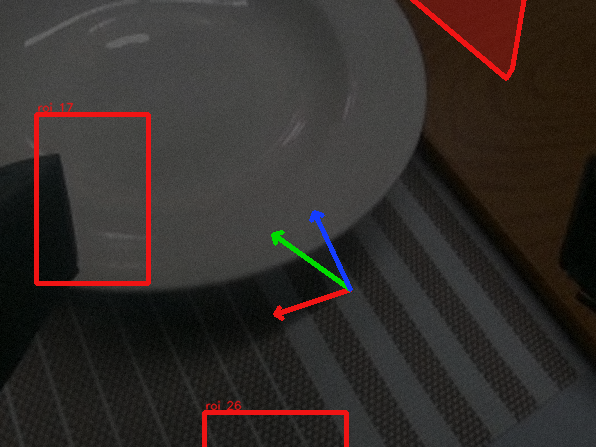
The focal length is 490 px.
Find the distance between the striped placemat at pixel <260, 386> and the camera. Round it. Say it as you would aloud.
six inches

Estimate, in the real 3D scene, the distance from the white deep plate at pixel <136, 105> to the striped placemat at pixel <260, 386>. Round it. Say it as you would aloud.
five inches

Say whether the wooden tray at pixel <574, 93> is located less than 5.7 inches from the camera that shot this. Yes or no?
no

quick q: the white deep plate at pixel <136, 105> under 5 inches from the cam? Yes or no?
no

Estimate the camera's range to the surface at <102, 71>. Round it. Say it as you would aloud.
eight inches

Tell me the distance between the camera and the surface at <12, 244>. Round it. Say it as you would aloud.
three inches

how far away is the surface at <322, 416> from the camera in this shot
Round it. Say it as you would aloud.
six inches

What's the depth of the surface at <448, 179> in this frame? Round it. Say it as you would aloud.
nine inches

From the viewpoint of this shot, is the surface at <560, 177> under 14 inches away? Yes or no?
yes

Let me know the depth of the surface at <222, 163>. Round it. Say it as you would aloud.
eight inches

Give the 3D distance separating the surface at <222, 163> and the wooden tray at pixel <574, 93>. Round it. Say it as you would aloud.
seven inches

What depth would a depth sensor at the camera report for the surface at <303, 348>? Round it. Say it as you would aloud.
seven inches

